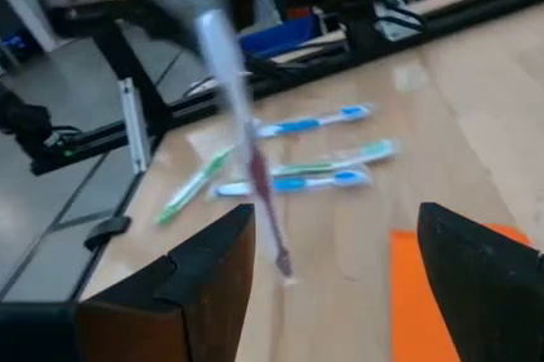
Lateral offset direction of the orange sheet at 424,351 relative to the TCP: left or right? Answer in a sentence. Measured against the claw, the orange sheet at 424,351 lies right.
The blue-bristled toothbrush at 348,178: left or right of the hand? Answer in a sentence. Measured against the claw, the blue-bristled toothbrush at 348,178 lies right.
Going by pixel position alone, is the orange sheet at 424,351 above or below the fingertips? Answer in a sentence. In the frame, the orange sheet at 424,351 is below the fingertips.
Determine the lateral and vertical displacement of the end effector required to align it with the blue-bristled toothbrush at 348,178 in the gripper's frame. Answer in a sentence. The sideways and vertical offset from the gripper's axis to the blue-bristled toothbrush at 348,178 is 41 millimeters right and 114 millimeters down.
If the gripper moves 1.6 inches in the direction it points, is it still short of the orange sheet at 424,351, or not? Yes.
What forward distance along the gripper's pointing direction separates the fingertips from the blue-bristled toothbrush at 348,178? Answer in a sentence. Along the gripper's pointing direction, the blue-bristled toothbrush at 348,178 lies ahead of the fingertips by 273 millimeters.
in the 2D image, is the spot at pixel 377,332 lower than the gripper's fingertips Yes.
